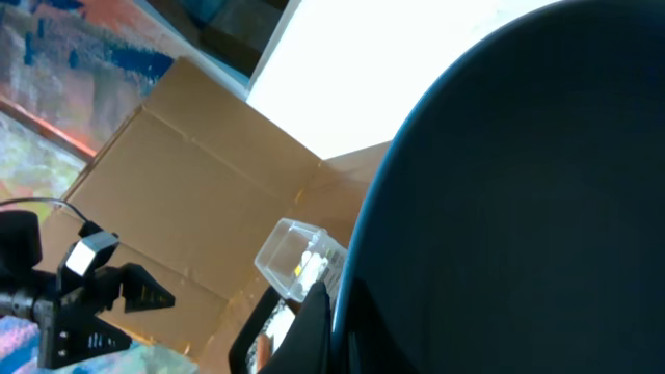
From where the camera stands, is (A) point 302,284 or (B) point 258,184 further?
(B) point 258,184

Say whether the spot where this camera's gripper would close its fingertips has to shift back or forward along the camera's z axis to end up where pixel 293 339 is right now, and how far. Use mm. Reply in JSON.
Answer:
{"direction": "back", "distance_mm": 32}

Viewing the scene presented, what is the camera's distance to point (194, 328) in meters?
1.096

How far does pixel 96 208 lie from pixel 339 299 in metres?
1.152

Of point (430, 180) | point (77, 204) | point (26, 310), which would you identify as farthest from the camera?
point (77, 204)

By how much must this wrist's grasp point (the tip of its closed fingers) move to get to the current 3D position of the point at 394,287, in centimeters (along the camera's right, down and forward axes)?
(2.2, 0.0, 1.9)

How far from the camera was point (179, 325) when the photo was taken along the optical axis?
3.542 ft

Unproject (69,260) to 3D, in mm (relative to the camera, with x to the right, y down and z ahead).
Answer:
(-298, 86, 383)

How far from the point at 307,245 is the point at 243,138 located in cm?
49.5

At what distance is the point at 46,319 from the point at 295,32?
60.7 centimetres

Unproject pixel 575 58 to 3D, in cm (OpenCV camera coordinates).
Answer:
(9.4, -4.8, 12.7)

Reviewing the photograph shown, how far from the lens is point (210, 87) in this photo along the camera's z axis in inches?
44.55

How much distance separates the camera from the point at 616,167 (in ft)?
0.470

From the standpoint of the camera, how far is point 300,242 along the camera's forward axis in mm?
863

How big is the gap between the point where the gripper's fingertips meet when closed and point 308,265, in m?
0.637

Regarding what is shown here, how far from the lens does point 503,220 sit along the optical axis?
134 millimetres

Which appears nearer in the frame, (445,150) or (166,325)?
(445,150)

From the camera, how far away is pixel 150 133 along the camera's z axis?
3.461 ft

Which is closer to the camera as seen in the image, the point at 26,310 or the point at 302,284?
the point at 26,310

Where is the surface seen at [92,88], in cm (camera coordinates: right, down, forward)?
(-71.9, -29.4, 101.6)

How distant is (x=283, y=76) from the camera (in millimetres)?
877

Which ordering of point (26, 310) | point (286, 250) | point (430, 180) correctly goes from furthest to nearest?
point (286, 250) → point (26, 310) → point (430, 180)

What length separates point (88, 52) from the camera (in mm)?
1013

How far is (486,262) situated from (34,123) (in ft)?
4.110

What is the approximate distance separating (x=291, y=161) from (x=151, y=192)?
0.470 m

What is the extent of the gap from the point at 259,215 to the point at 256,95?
1.335 feet

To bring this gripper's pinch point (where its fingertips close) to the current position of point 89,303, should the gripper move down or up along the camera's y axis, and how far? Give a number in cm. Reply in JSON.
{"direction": "down", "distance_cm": 11.0}
